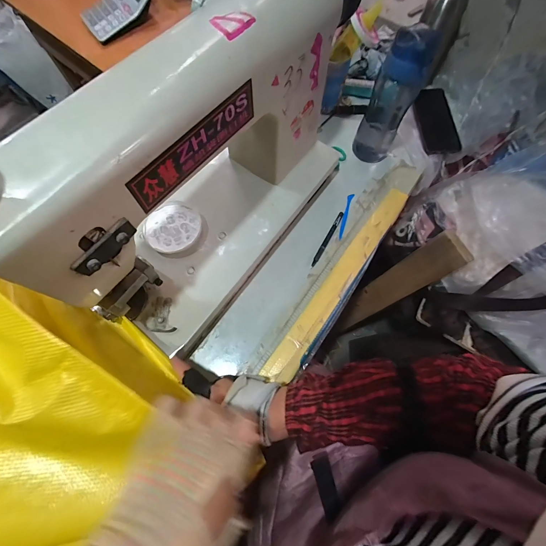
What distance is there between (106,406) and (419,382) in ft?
1.013

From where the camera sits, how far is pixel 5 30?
3.290 feet

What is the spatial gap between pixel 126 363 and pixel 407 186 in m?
0.585

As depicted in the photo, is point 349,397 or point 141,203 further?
point 349,397

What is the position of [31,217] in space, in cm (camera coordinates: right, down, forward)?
(-16.4, -3.8, 19.1)

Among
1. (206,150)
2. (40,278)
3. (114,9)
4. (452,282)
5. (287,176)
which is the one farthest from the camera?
(114,9)

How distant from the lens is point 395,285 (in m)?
0.718

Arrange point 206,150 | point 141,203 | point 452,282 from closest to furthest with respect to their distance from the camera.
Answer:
point 141,203 → point 206,150 → point 452,282

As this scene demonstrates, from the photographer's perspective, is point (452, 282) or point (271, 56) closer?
point (271, 56)

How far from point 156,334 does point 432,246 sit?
0.564 m

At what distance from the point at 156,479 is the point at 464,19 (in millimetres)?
877

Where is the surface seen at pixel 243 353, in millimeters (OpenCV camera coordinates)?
(-46, 126, 443)

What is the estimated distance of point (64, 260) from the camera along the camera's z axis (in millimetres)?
229

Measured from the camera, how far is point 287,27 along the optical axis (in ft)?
0.952

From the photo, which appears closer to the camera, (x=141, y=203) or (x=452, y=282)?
(x=141, y=203)

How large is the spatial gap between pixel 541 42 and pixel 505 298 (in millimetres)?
486

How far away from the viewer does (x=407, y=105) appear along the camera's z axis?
1.575 ft

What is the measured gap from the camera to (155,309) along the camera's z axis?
409mm

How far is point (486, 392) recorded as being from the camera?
0.265 meters

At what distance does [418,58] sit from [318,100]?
14.5 centimetres

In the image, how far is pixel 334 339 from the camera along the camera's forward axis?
1.153 metres

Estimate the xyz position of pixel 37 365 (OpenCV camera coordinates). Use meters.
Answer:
(-0.199, 0.078, 0.239)

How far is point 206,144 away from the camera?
28.2 centimetres
